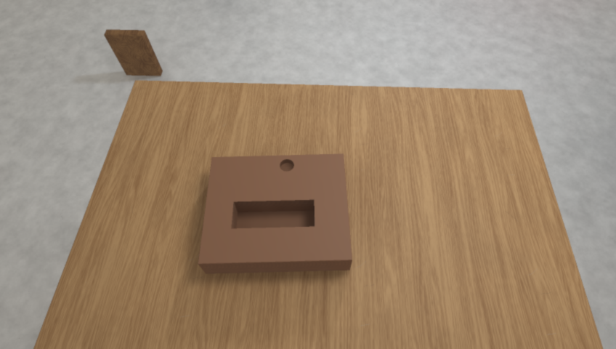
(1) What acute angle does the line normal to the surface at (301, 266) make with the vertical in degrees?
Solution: 90
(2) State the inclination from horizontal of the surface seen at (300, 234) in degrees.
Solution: 0
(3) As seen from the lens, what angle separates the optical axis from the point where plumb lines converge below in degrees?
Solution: 31
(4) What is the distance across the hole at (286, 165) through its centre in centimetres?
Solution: 2.0
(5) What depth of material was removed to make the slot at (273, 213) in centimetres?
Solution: 3.3
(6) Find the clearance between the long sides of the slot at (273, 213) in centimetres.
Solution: 3.9
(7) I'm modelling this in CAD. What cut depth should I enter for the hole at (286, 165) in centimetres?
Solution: 1.0
